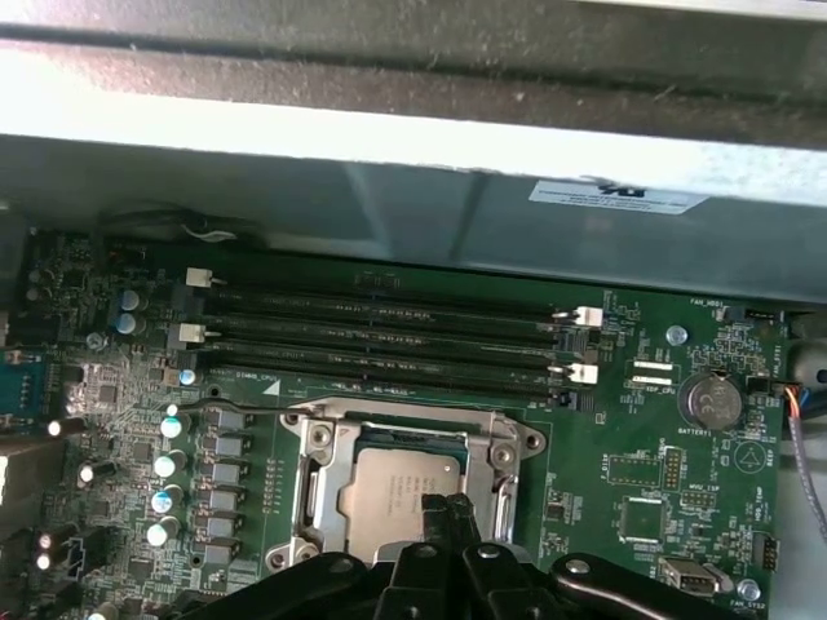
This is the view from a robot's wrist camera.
Suppose the picture is spun 180°: on which side of the coin battery near (x=707, y=403) does the chip near (x=393, y=479) land, right or left?
Right
If some code reports x(the chip near (x=393, y=479)) < x(the coin battery near (x=707, y=403)) for this photo, which way across the image, right or left, does its x-axis run?
Right
